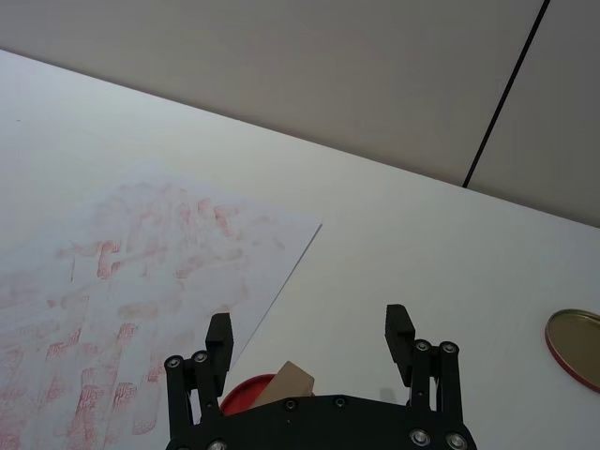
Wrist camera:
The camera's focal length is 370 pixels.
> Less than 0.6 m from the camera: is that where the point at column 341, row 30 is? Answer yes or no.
Yes.
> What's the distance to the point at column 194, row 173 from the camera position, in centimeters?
I'd say 39.0 cm.
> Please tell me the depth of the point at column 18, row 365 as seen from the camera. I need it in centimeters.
I'd estimate 22.5 cm.
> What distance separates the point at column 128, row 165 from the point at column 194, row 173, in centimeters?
~7.2 cm
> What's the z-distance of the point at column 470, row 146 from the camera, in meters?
The point at column 470, row 146 sits about 0.385 m away.
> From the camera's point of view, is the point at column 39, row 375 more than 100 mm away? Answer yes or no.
Yes.
